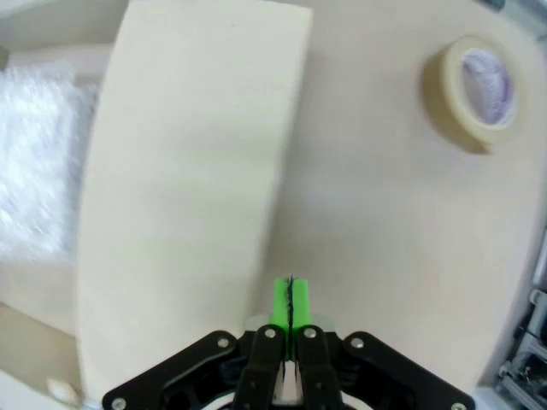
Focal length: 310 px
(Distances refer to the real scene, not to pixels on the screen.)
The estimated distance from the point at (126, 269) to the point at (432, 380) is 0.186 m.
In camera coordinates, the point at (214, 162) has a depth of 0.179 m.
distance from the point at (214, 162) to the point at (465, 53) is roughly 0.253 m
